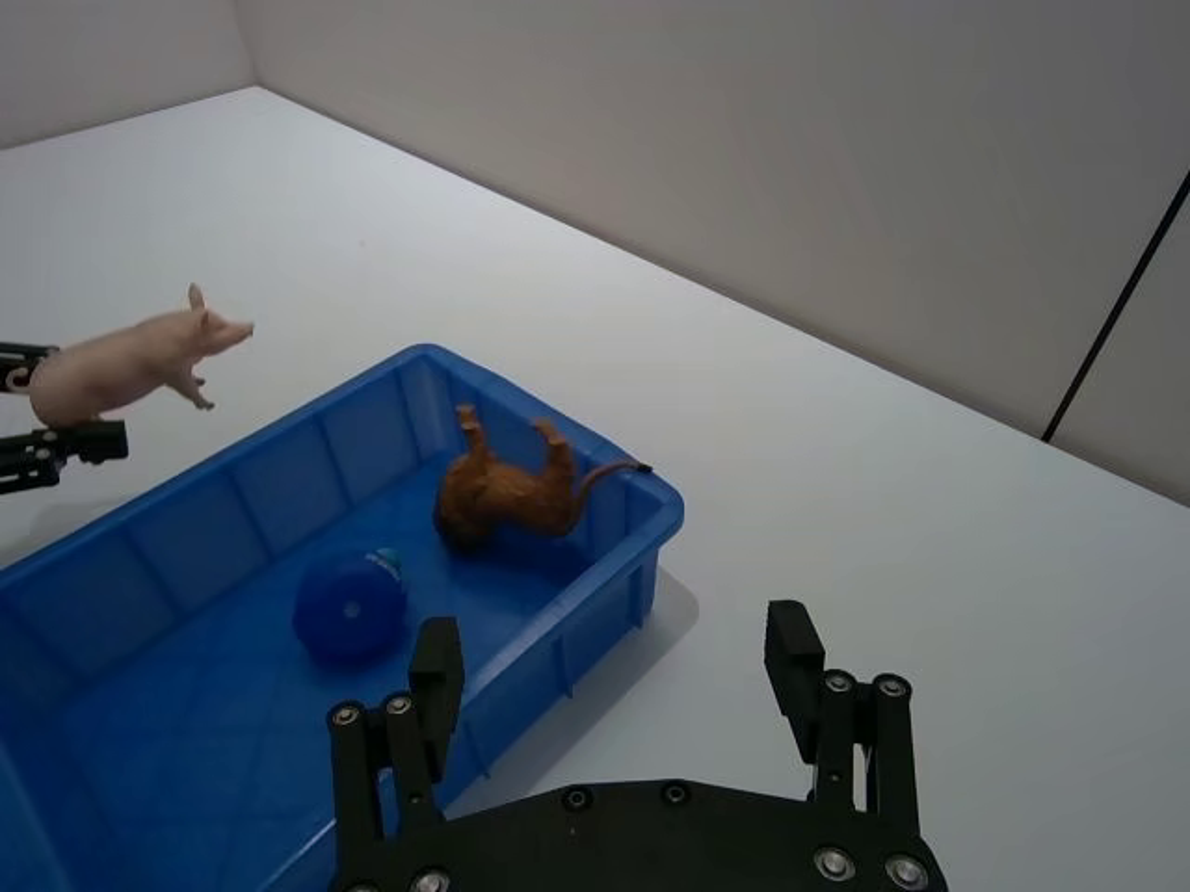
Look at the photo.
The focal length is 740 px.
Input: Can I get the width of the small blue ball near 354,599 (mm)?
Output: Close to 46 millimeters.
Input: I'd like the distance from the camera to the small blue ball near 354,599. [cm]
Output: Roughly 31.0 centimeters from the viewpoint.
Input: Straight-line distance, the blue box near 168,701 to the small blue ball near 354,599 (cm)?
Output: Around 9.1 centimeters, point to point.
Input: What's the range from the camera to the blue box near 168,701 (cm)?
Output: The blue box near 168,701 sits about 31.0 centimeters away.
